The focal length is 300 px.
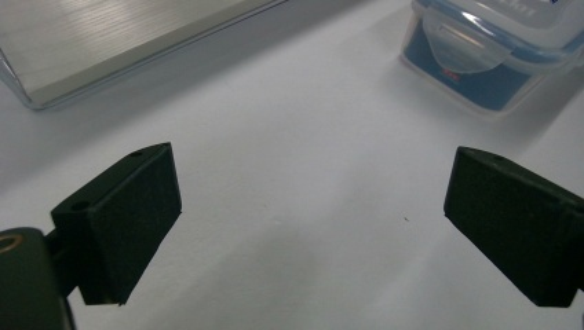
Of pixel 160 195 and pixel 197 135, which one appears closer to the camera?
pixel 160 195

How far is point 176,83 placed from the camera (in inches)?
7.71

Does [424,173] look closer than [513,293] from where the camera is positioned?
No

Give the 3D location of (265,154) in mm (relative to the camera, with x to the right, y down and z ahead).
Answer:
(-15, -6, 168)

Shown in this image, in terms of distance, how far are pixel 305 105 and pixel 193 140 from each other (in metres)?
0.071

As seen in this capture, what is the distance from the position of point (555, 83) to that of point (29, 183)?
0.333 m

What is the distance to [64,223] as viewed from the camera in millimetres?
60

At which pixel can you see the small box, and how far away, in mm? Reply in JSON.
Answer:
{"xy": [496, 52], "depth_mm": 151}

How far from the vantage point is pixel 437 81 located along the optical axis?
200mm

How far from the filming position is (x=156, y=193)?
0.269ft

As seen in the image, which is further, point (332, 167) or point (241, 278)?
point (332, 167)

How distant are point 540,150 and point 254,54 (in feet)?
0.632

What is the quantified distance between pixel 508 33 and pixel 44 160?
0.825 ft

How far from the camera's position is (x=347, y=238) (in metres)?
0.143

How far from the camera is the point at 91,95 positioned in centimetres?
18.8

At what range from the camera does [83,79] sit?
18.1 centimetres

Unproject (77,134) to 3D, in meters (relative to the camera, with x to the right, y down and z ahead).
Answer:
(-0.124, -0.018, 0.172)

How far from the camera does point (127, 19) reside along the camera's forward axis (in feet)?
0.683
